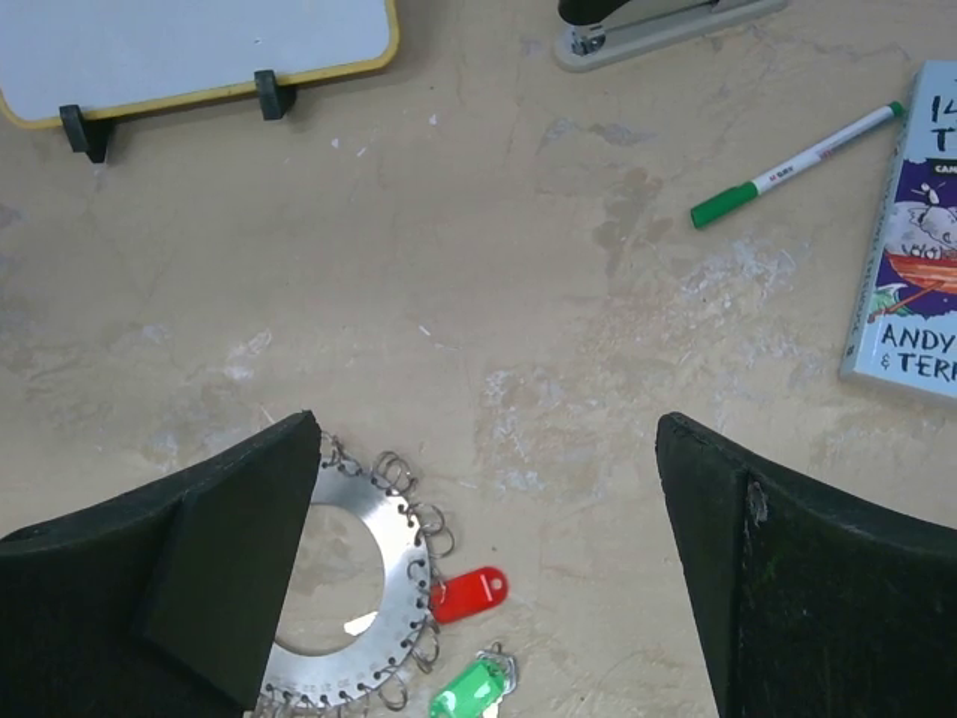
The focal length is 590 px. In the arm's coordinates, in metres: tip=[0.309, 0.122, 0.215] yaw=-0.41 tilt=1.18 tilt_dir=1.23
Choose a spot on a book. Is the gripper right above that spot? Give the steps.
Book: pixel (902, 337)
Spot straight below the gripper: (548, 487)
Offset right in the image ≈ 0.194 m
Offset up in the image ≈ 0.073 m
Image right, in the arm's axes = (cos(yaw), sin(yaw)) = (cos(-0.41), sin(-0.41)) = (0.917, -0.399)
Image up, in the arm's axes = (-sin(yaw), cos(yaw)) = (0.399, 0.917)
Move = offset right · image right + offset up · image up = 0.194 · (0.917, -0.399) + 0.073 · (0.399, 0.917) = (0.207, -0.010) m
Target = tip + move = (0.309, 0.122) + (0.207, -0.010) = (0.516, 0.112) m
Distance to move = √(0.207² + (-0.010)²) = 0.207 m
Lined up (within 0.02 m)? 0.207 ≥ 0.02, so no
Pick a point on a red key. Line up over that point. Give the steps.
Red key: pixel (476, 591)
Spot straight below the gripper: (548, 487)
Offset right in the image ≈ -0.043 m
Offset up in the image ≈ -0.058 m
Image right, in the arm's axes = (cos(yaw), sin(yaw)) = (cos(-0.41), sin(-0.41)) = (0.917, -0.399)
Image up, in the arm's axes = (-sin(yaw), cos(yaw)) = (0.399, 0.917)
Move = offset right · image right + offset up · image up = -0.043 · (0.917, -0.399) + (-0.058) · (0.399, 0.917) = (-0.063, -0.036) m
Target = tip + move = (0.309, 0.122) + (-0.063, -0.036) = (0.246, 0.086) m
Distance to move = √((-0.063)² + (-0.036)²) = 0.073 m
Lined up before the move (within 0.02 m)? 0.073 ≥ 0.02, so no
